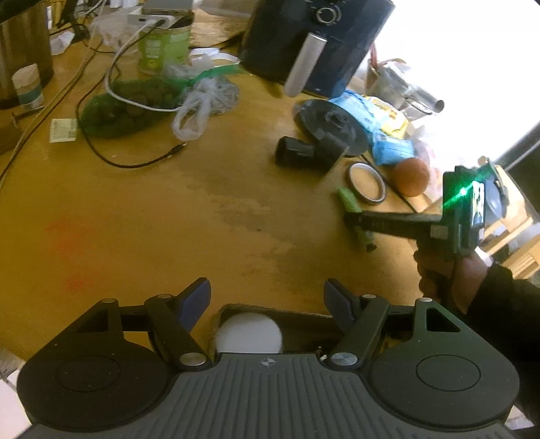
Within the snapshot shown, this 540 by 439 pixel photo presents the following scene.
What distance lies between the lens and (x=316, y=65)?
396 millimetres

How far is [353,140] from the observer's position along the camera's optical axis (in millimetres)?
412

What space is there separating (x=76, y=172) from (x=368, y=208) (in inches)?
15.41

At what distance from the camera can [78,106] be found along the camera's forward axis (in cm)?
27.1

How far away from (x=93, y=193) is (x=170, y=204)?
89mm

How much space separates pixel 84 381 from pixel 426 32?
0.929 metres

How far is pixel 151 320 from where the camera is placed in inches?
3.11

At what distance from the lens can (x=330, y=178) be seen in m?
0.367

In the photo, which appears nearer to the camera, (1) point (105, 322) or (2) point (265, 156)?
(1) point (105, 322)

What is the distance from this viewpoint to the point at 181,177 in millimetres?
281

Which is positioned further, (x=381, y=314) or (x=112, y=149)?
(x=112, y=149)

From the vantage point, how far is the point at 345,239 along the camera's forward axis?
327 millimetres

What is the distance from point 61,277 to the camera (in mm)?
176

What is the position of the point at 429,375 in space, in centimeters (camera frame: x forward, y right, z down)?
(4.8, 4.1, 4.0)

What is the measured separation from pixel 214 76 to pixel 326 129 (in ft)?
0.657

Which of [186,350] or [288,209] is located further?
[288,209]

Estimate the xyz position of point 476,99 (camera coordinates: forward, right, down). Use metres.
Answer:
(0.639, 0.758, -0.450)

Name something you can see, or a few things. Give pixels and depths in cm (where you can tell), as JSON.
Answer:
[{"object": "white round lid", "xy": [249, 334]}, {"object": "cardboard box", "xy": [304, 320], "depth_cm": 22.0}]
